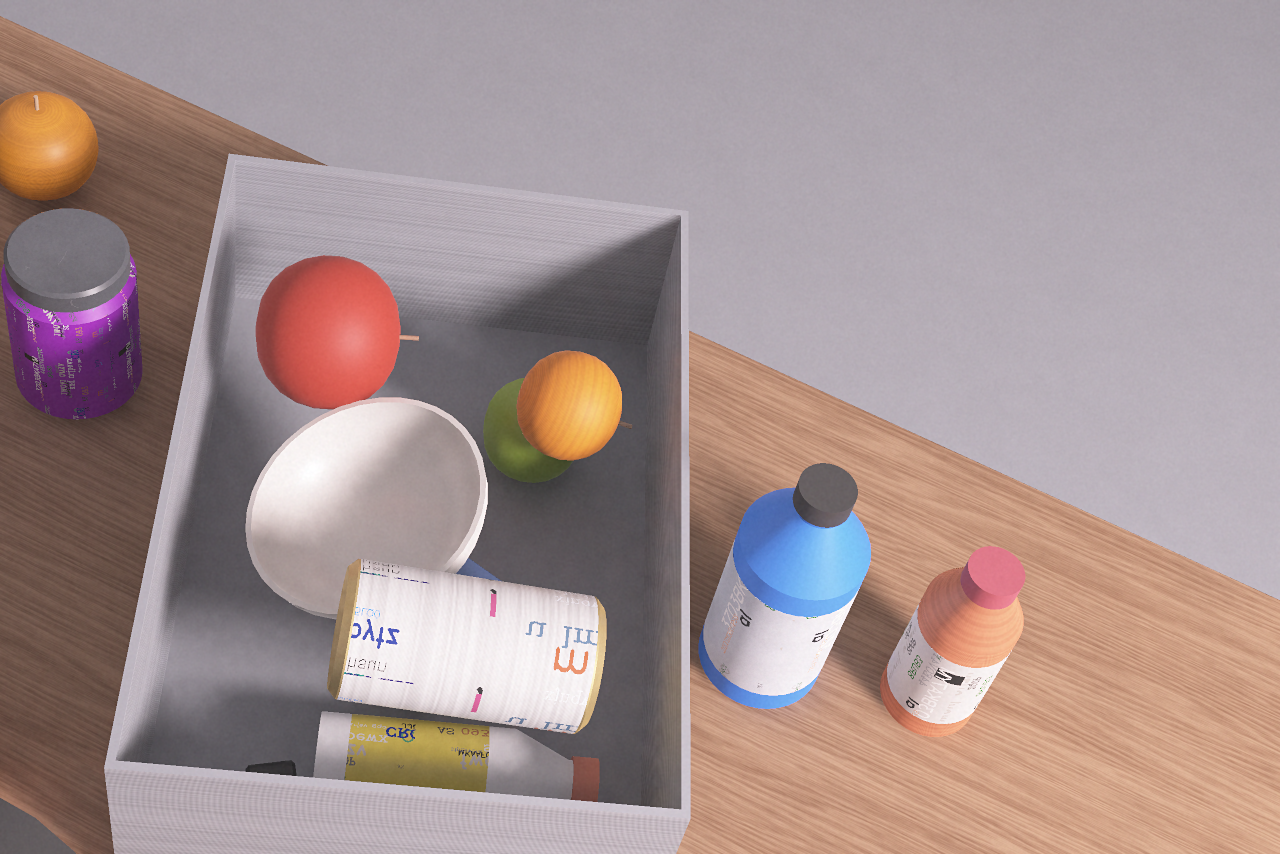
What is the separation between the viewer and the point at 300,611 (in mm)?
1036

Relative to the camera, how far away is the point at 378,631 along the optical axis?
868 millimetres

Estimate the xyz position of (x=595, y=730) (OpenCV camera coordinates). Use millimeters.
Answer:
(-24, 161, 1022)

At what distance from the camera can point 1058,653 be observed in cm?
110.4

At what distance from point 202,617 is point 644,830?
0.29m

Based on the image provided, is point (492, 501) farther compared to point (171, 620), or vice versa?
point (492, 501)

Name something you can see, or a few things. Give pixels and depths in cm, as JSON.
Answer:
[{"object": "jar", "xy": [72, 313], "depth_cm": 101.9}, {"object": "can", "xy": [467, 647], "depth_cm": 87.5}]

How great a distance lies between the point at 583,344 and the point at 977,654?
33.1cm

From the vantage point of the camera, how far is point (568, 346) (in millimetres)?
1179

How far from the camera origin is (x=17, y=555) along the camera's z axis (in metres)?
1.03

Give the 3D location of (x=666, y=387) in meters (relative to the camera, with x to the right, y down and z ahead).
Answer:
(0.015, -0.022, 1.080)

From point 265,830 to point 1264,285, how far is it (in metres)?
2.00

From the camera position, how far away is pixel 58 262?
1.02 meters

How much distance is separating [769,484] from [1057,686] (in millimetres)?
203

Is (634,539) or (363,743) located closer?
(363,743)

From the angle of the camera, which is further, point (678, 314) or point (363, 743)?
point (678, 314)

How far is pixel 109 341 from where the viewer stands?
3.426 ft

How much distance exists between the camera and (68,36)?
2485 millimetres
